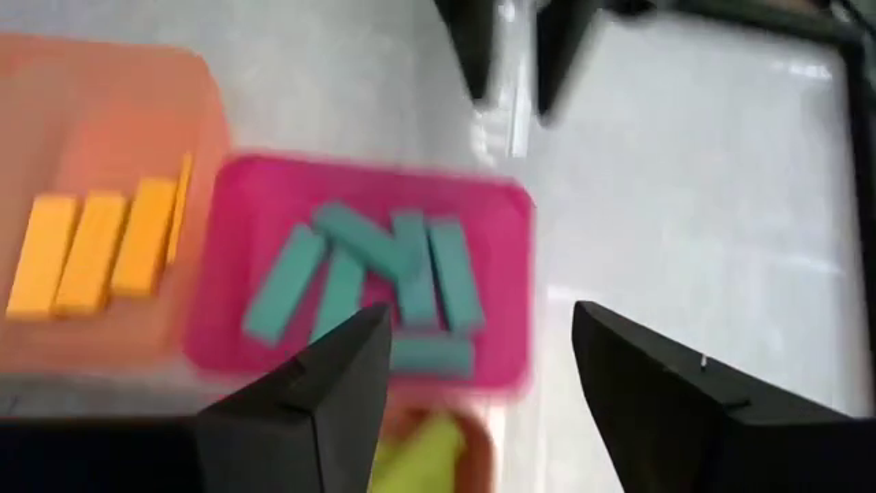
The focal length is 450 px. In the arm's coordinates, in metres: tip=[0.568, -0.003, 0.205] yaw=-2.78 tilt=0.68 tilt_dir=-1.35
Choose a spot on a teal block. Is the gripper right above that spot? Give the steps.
Teal block: pixel (271, 307)
Spot straight below the gripper: (422, 363)
Offset right in the image ≈ -0.097 m
Offset up in the image ≈ 0.034 m
Image right, in the arm's axes = (cos(yaw), sin(yaw)) = (cos(-2.78), sin(-2.78)) = (-0.935, -0.354)
Image up, in the arm's axes = (-sin(yaw), cos(yaw)) = (0.354, -0.935)
Move = offset right * image right + offset up * image up = -0.097 * (-0.935, -0.354) + 0.034 * (0.354, -0.935) = (0.103, 0.003) m
Target = tip + move = (0.568, -0.003) + (0.103, 0.003) = (0.671, 0.000) m
Length of the move = sqrt(0.103^2 + 0.003^2) = 0.103 m
Lined up (within 0.02 m)? 0.103 >= 0.02, so no
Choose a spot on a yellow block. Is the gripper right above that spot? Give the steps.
Yellow block: pixel (52, 212)
Spot straight below the gripper: (422, 363)
Offset right in the image ≈ -0.238 m
Offset up in the image ≈ 0.090 m
Image right, in the arm's axes = (cos(yaw), sin(yaw)) = (cos(-2.78), sin(-2.78)) = (-0.935, -0.354)
Image up, in the arm's axes = (-sin(yaw), cos(yaw)) = (0.354, -0.935)
Move = offset right * image right + offset up * image up = -0.238 * (-0.935, -0.354) + 0.090 * (0.354, -0.935) = (0.254, 0.000) m
Target = tip + move = (0.568, -0.003) + (0.254, 0.000) = (0.822, -0.003) m
Length of the move = sqrt(0.254^2 + 0.000^2) = 0.254 m
Lined up (within 0.02 m)? 0.254 >= 0.02, so no
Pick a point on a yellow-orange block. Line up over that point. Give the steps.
Yellow-orange block: pixel (138, 264)
Spot straight below the gripper: (422, 363)
Offset right in the image ≈ -0.179 m
Offset up in the image ≈ 0.057 m
Image right, in the arm's axes = (cos(yaw), sin(yaw)) = (cos(-2.78), sin(-2.78)) = (-0.935, -0.354)
Image up, in the arm's axes = (-sin(yaw), cos(yaw)) = (0.354, -0.935)
Move = offset right * image right + offset up * image up = -0.179 * (-0.935, -0.354) + 0.057 * (0.354, -0.935) = (0.188, 0.010) m
Target = tip + move = (0.568, -0.003) + (0.188, 0.010) = (0.756, 0.007) m
Length of the move = sqrt(0.188^2 + 0.010^2) = 0.188 m
Lined up before the move (within 0.02 m)? 0.188 >= 0.02, so no
